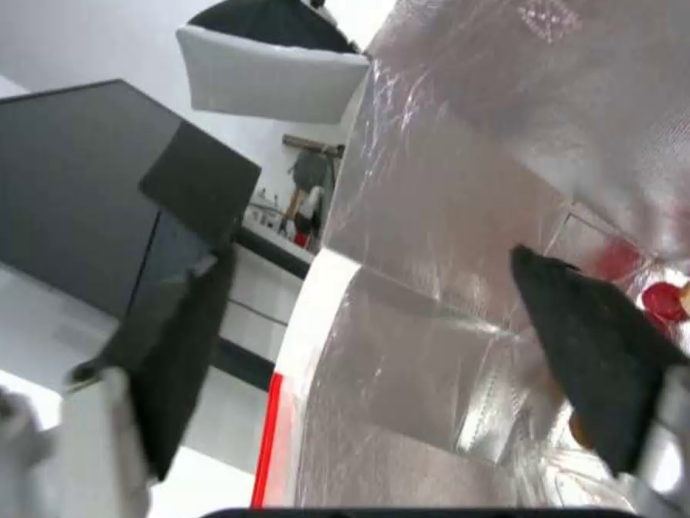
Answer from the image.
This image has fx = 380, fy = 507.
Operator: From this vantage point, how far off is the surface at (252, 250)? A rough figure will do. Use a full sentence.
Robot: From the viewpoint of this photo, the surface at (252, 250) is 137 centimeters away.
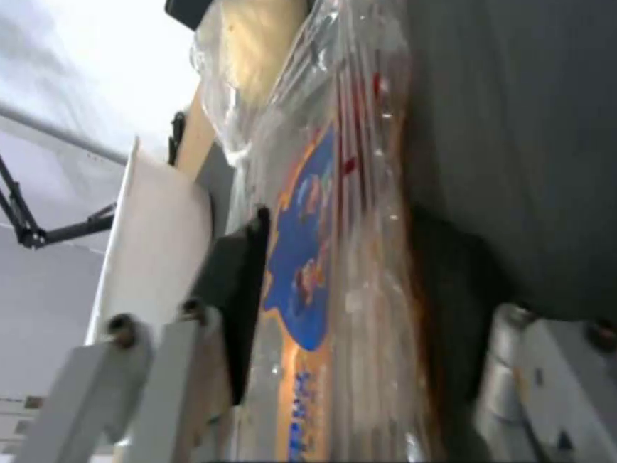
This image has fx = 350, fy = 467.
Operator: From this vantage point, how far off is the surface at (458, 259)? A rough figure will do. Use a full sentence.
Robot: From the viewpoint of this photo, the surface at (458, 259) is 11 centimeters away.
